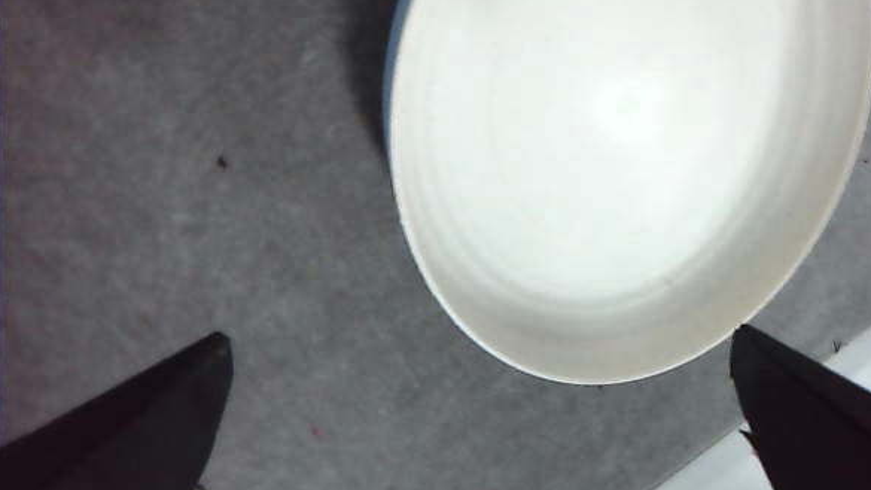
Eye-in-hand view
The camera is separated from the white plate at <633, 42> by 25cm.
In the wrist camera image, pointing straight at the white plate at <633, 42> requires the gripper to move up.
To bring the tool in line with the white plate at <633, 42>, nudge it right.
